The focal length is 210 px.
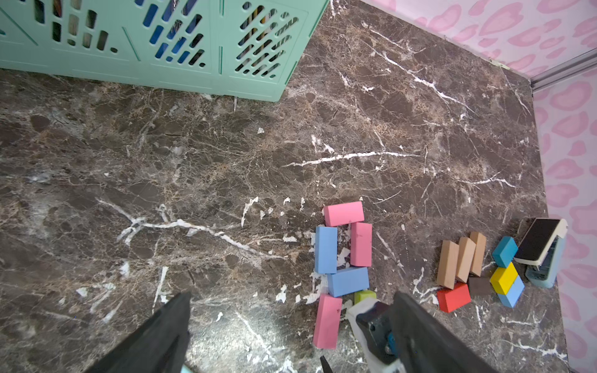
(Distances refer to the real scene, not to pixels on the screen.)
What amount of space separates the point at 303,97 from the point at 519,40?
0.594 m

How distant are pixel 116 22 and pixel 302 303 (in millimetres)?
344

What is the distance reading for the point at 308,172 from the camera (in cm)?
31.9

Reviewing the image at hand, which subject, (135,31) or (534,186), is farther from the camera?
(534,186)

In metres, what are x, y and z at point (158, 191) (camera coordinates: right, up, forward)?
(-0.160, -0.005, 0.250)

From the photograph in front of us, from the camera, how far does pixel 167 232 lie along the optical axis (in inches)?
9.75

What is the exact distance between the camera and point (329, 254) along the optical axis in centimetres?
29.4

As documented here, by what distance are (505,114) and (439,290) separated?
1.487 feet

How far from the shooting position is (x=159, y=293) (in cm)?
23.7

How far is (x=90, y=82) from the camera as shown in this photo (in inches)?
9.53

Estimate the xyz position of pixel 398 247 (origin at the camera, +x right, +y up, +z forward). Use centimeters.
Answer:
(18.1, -9.8, 35.4)

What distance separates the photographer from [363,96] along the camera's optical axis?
0.373 meters

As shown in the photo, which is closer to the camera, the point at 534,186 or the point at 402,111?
the point at 402,111

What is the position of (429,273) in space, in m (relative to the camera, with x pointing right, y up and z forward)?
(0.244, -0.144, 0.370)

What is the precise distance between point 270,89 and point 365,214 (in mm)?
230

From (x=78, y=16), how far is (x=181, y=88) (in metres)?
0.104

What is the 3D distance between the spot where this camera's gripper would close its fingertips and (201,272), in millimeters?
199

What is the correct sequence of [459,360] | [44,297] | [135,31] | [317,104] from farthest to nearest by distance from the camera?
[317,104] > [44,297] > [135,31] > [459,360]

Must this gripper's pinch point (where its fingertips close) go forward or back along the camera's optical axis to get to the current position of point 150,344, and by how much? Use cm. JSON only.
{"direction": "back", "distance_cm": 2.9}

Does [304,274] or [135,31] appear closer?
[135,31]

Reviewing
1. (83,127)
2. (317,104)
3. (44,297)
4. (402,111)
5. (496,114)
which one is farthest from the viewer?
(496,114)

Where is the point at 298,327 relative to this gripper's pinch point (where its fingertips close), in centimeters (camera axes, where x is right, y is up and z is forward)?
(0.8, -12.9, 18.7)

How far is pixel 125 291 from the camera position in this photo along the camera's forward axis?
227 millimetres

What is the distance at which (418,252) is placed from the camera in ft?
1.204

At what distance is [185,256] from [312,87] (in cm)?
29.5

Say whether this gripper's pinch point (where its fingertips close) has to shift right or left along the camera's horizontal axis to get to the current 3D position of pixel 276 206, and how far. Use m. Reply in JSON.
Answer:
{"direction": "left", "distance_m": 0.022}

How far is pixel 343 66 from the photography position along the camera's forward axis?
0.368m
